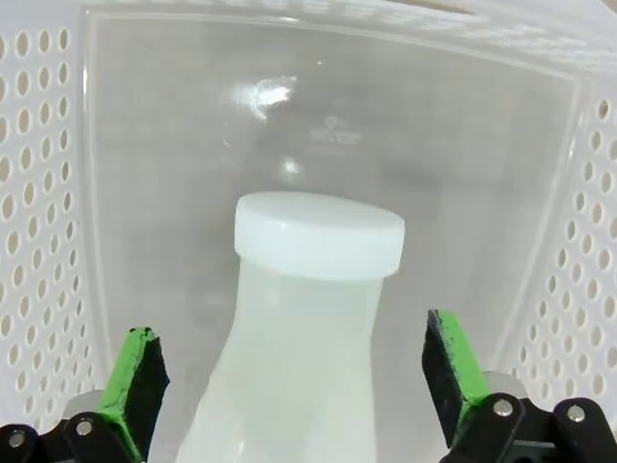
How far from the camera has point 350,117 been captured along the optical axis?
0.161 meters

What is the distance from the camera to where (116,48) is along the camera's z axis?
0.149 metres

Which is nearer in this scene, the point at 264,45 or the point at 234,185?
the point at 264,45

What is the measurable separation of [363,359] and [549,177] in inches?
4.06

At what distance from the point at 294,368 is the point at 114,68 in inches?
4.80

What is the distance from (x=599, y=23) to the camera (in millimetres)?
80

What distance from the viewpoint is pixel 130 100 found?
157 mm

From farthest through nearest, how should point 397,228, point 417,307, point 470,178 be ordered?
1. point 417,307
2. point 470,178
3. point 397,228

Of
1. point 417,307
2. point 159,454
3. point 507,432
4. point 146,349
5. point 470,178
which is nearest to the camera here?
point 507,432

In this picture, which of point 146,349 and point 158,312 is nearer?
point 146,349

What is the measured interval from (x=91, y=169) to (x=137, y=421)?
0.339 ft

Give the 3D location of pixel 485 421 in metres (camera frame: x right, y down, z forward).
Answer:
(0.039, 0.042, 0.092)

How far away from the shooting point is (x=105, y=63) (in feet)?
0.495

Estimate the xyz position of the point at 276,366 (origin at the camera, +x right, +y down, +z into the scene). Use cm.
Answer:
(-1.0, 4.2, 14.0)

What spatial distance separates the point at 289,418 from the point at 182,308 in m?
0.076

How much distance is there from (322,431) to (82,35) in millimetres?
161

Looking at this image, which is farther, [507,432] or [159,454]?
[159,454]

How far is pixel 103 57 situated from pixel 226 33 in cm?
4.7

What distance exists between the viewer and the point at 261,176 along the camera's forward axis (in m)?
0.170

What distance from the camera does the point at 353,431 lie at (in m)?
0.147

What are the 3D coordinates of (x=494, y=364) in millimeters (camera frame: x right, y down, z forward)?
(90, 64, 207)

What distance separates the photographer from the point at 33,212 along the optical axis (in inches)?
5.48

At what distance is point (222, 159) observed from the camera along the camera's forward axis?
168mm
